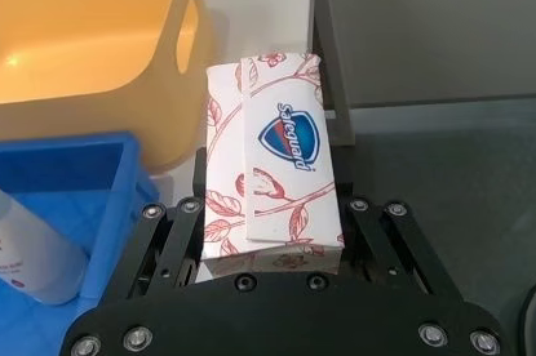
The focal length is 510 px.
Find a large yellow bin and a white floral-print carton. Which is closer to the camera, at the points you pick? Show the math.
Large yellow bin: pixel (80, 39), depth ≈ 52.6 cm
White floral-print carton: pixel (273, 219), depth ≈ 13.8 cm
Compare the depths: 13.8 < 52.6
Answer: white floral-print carton
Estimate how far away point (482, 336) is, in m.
0.109
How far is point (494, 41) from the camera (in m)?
1.043
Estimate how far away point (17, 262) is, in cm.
34.2
